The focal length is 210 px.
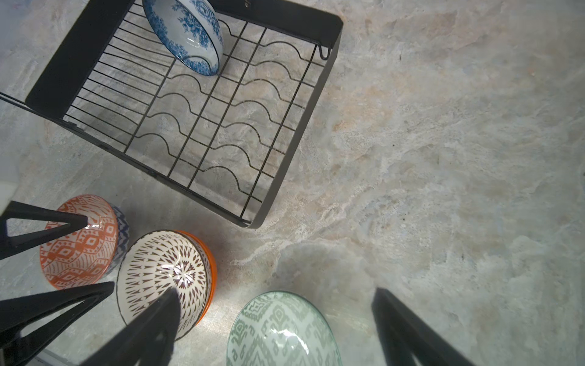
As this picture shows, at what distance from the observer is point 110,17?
1.174ft

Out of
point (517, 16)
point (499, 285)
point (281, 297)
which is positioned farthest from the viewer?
point (517, 16)

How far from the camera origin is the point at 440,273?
0.846ft

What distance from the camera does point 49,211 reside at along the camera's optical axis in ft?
0.71

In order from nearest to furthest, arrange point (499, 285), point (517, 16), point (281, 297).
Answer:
1. point (281, 297)
2. point (499, 285)
3. point (517, 16)

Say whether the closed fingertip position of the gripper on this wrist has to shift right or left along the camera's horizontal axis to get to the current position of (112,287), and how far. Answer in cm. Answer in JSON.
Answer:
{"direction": "left", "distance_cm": 16.1}

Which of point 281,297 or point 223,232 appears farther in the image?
point 223,232

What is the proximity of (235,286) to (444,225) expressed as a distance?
29.1 centimetres

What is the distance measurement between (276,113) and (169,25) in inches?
8.18

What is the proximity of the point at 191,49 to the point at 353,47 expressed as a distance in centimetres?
26.7

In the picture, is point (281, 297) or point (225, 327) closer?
point (281, 297)

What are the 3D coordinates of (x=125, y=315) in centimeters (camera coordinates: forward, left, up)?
(23.5, 17.4, -14.3)

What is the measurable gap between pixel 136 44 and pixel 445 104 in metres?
0.54

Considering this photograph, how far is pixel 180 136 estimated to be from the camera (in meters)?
0.34

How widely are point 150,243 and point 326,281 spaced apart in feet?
0.75

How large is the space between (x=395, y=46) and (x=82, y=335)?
633 mm

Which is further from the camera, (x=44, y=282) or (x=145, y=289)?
(x=44, y=282)

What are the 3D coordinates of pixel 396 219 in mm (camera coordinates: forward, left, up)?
(277, -161, -46)

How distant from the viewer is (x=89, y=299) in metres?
0.19

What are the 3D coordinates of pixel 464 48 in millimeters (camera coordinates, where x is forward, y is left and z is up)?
(309, -283, 189)

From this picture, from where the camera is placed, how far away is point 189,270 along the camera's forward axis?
0.27 metres

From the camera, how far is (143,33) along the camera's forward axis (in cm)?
39.6

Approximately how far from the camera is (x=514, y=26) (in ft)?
1.00

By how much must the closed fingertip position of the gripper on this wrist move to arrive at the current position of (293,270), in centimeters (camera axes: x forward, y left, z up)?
(18.8, -2.3, -6.3)

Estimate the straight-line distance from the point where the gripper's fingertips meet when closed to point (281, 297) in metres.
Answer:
0.14

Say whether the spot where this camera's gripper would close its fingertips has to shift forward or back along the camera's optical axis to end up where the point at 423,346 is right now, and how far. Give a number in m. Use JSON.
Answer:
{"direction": "back", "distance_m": 0.027}

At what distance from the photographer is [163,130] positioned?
1.140 ft
